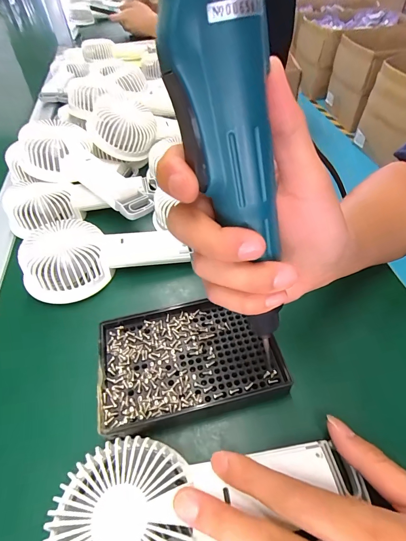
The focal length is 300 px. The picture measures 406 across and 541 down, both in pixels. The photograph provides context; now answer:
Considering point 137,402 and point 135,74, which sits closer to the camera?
point 137,402

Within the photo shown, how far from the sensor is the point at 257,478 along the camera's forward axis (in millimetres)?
162

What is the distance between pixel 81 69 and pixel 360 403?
2.426 feet

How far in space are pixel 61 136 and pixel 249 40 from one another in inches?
12.14

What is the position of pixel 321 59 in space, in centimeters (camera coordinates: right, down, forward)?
(80.9, -143.9, 206.6)

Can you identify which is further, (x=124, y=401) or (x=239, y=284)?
(x=124, y=401)

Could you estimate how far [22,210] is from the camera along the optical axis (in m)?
0.334

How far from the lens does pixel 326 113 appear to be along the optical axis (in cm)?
204.4

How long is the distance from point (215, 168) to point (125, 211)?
207 millimetres

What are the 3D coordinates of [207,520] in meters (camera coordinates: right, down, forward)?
(0.002, 0.122, 0.148)

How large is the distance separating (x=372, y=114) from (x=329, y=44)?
2.774ft

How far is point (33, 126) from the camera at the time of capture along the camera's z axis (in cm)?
35.1

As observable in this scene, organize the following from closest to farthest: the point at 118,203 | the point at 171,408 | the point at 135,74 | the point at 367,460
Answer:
the point at 367,460 < the point at 171,408 < the point at 118,203 < the point at 135,74

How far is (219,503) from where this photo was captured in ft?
0.505

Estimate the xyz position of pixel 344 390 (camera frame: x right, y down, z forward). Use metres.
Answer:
(0.112, 0.096, 0.241)

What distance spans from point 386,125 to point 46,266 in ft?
5.957

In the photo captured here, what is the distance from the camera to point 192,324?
10.27 inches

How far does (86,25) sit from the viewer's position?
946mm

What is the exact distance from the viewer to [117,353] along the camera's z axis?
246 mm

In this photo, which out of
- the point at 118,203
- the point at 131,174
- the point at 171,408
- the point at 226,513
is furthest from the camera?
the point at 131,174

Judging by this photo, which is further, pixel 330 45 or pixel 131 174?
pixel 330 45

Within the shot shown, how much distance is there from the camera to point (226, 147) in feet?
0.433

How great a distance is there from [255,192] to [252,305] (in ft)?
0.198
